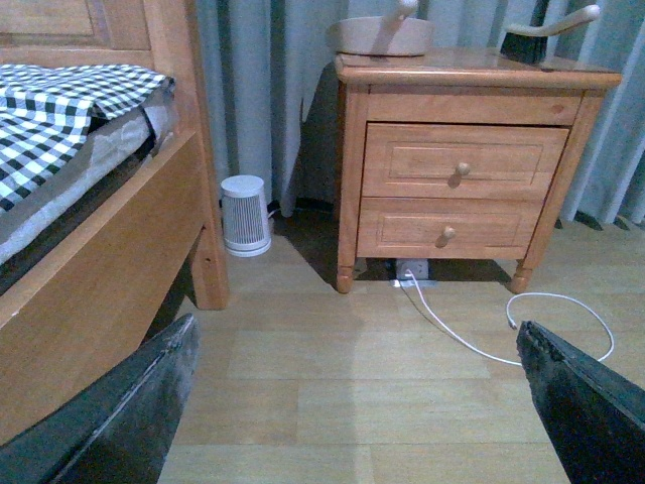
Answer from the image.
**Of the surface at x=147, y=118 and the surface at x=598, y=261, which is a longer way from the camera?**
Farther: the surface at x=598, y=261

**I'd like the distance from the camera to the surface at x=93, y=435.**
Somewhere near 0.063 m.

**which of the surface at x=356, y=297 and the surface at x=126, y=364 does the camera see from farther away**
The surface at x=356, y=297 is more distant.

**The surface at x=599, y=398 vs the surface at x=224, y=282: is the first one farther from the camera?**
No.

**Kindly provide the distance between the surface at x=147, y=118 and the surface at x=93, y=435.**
Straight line: 0.553 m.

